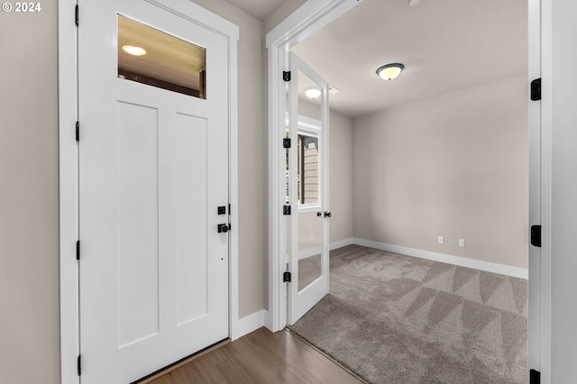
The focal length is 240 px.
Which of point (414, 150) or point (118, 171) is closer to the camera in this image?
point (118, 171)

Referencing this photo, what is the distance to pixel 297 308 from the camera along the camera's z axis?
7.38 ft

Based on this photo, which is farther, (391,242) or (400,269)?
(391,242)

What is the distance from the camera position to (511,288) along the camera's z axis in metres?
3.00

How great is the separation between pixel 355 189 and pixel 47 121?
4.93 m

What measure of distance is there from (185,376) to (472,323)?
249 centimetres

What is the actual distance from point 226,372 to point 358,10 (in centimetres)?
301

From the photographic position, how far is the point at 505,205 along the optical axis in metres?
3.47

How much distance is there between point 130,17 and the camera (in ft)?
4.94

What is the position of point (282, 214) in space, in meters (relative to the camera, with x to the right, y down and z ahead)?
(-0.05, 0.20, 2.13)

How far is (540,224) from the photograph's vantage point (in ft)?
3.35

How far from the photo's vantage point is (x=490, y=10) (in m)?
2.04

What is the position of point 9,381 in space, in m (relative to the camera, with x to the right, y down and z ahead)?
(-1.34, 0.91, 1.16)

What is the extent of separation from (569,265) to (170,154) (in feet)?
6.90

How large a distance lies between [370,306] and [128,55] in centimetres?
296

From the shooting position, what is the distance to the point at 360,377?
1.58 meters

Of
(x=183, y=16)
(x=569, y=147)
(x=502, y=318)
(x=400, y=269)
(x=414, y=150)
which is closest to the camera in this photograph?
(x=569, y=147)

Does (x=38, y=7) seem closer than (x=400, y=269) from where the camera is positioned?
Yes

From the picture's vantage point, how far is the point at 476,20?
2.18 metres

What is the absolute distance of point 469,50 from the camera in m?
2.67

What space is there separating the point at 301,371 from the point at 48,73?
2.31m

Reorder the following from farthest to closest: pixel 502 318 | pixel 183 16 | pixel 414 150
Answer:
pixel 414 150, pixel 502 318, pixel 183 16

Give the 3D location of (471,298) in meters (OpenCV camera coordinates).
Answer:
(2.09, 1.22, 2.73)
